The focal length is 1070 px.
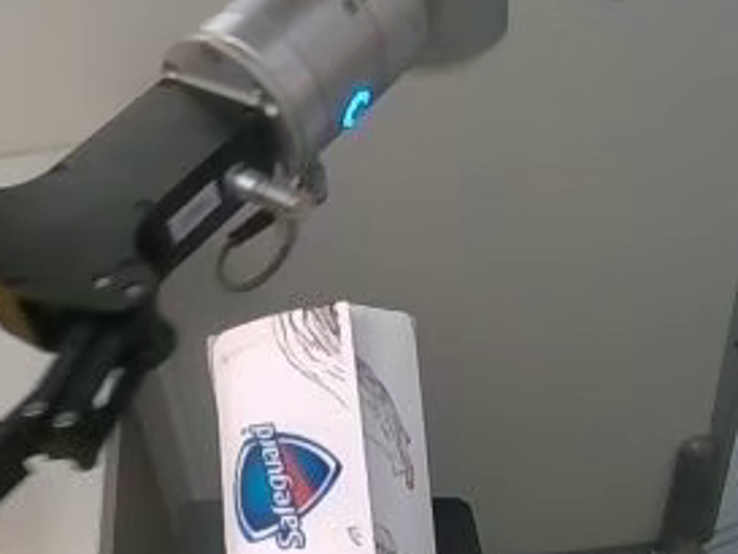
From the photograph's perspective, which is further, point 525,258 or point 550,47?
point 525,258

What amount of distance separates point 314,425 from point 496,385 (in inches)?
42.16

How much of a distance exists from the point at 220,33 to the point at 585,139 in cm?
74.3

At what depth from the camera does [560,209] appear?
42.46 inches

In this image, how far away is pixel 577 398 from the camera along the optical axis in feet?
4.076

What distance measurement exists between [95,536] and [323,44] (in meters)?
0.321

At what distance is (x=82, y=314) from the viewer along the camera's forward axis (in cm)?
27.8

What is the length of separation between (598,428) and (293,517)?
1.171m

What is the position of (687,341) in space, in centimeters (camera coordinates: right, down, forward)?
(35.1, 7.4, 120.7)

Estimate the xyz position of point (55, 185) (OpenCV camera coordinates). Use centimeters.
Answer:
(-9.3, -2.7, 31.5)

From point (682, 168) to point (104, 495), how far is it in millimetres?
705

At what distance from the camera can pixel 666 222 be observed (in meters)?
1.105

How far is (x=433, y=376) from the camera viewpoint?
1.195 m

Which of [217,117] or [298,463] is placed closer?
[298,463]

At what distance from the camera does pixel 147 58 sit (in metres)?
0.878

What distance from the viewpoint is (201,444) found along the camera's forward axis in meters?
1.191

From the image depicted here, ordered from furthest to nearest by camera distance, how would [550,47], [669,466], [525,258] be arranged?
[669,466] → [525,258] → [550,47]

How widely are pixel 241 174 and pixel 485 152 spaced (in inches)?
28.48

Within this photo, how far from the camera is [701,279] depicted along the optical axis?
1.155 meters

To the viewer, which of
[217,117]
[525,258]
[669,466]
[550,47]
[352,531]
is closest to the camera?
[352,531]

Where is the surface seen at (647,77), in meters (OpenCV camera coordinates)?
(0.246, -0.175, 1.003)

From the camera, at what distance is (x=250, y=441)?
15.7 centimetres

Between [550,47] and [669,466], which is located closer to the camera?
[550,47]
